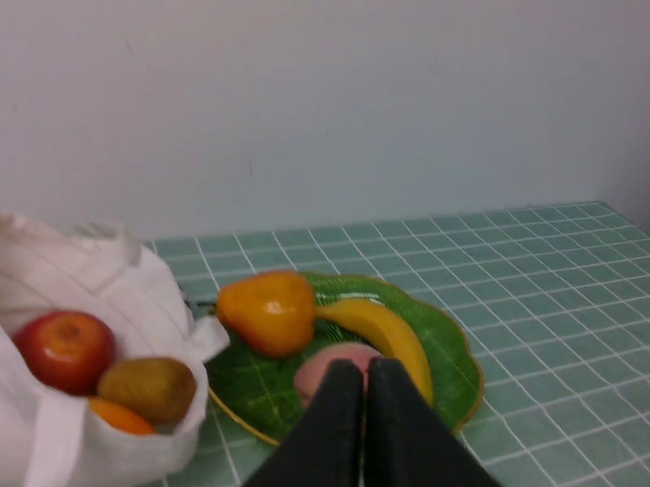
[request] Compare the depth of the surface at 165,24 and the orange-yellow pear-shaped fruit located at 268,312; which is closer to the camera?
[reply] the orange-yellow pear-shaped fruit located at 268,312
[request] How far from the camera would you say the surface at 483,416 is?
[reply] approx. 21 in
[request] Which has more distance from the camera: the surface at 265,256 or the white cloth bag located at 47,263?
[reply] the surface at 265,256
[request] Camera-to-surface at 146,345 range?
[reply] approx. 20 in
